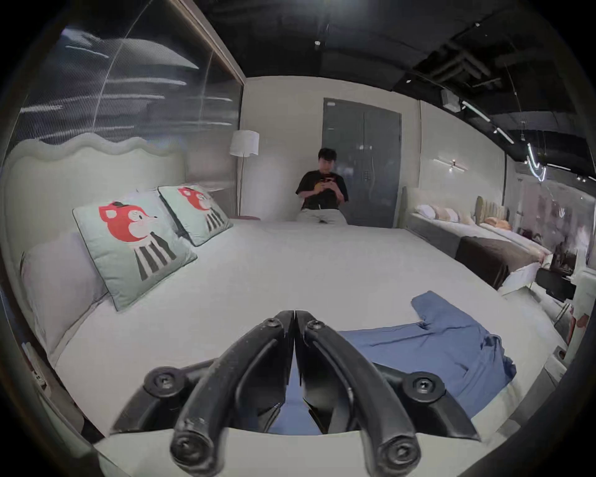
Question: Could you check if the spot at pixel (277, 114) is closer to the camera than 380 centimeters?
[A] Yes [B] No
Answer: A

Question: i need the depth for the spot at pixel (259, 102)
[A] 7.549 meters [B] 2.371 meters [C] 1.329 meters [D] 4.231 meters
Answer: B

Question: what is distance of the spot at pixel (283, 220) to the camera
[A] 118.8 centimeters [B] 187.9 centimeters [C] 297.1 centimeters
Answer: C

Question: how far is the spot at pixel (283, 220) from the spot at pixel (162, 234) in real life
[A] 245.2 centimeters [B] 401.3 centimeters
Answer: A

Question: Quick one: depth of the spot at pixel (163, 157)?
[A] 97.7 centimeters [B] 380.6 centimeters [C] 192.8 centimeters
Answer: A

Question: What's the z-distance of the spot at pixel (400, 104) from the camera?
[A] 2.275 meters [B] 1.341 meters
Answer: A

